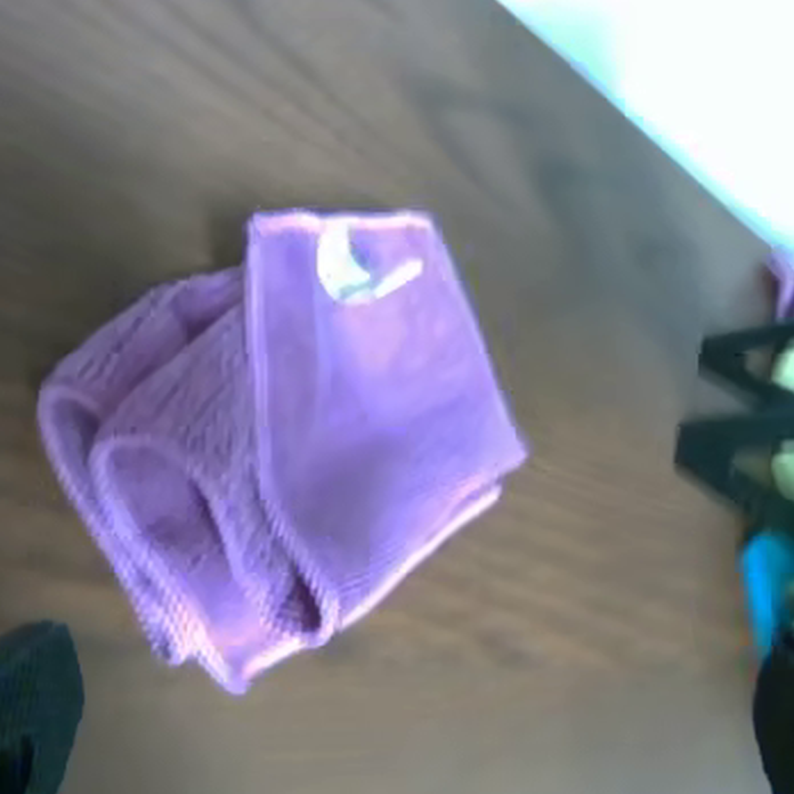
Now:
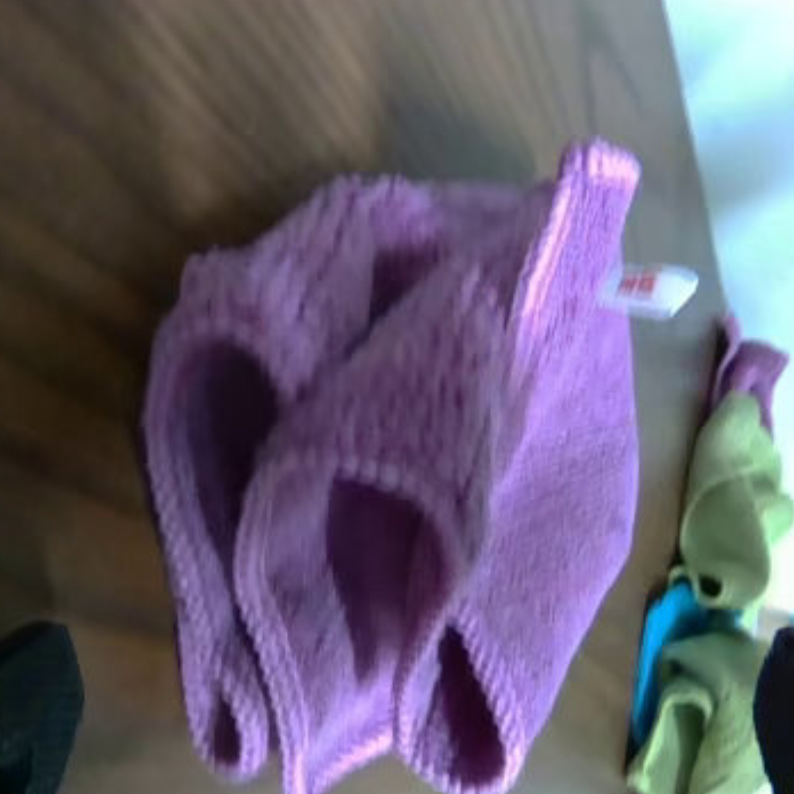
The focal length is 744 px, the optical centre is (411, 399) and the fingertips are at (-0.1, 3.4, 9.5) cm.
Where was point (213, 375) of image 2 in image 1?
[76, 422]
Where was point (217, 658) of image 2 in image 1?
[139, 590]
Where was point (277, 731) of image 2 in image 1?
[184, 627]
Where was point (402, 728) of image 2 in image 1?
[259, 605]
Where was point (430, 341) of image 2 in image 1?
[184, 367]
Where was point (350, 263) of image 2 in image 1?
[147, 334]
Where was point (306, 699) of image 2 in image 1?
[194, 600]
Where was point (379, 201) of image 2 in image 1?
[178, 293]
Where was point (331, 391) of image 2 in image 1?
[121, 405]
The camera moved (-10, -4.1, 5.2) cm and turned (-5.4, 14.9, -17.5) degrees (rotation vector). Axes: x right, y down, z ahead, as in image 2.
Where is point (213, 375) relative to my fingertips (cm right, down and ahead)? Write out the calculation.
Same point in image 1: (76, 422)
Lens distortion: small
Corrected for the turn = (76, 422) rotated by (5.4, -14.9, 17.5) degrees = (-173, 197)
Shift in x = -173 - 213 = -386 px
Pixels from centre = -173 - 411 = -584 px
Depth = (focal length × move right - pixels from centre × move ahead) / shift = (744 × (-10) - (-584) × 5.2) / (-386) = (-7440 - (-3036.8)) / (-386) = -4403.2 / (-386) = 11.4 cm
Right of the camera = (x - centre x) × depth / focal length = (213 - 411) × 11.4 / 744 = -3.0 cm
Down from the camera = (y - centre y) × depth / focal length = (375 - 399) × 11.4 / 744 = -0.4 cm
Offset = (right, down, depth) - fingertips = (-3.0, -0.4, 11.4) - (-0.1, 3.4, 9.5) = (-2.9, -3.8, 1.9) cm
Between the fingers? no
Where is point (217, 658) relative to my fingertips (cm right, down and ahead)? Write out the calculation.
Same point in image 1: (139, 590)
Lens distortion: small
Corrected for the turn = (139, 590) rotated by (5.4, -14.9, 17.5) degrees = (-143, 407)
Shift in x = -143 - 217 = -360 px
Pixels from centre = -143 - 411 = -554 px
Depth = (focal length × move right - pixels from centre × move ahead) / shift = (744 × (-10) - (-554) × 5.2) / (-360) = (-7440 - (-2880.8)) / (-360) = -4559.2 / (-360) = 12.7 cm
Right of the camera = (x - centre x) × depth / focal length = (217 - 411) × 12.7 / 744 = -3.3 cm
Down from the camera = (y - centre y) × depth / focal length = (658 - 399) × 12.7 / 744 = 4.4 cm
Offset = (right, down, depth) - fingertips = (-3.3, 4.4, 12.7) - (-0.1, 3.4, 9.5) = (-3.2, 1.0, 3.2) cm
Between the fingers? no
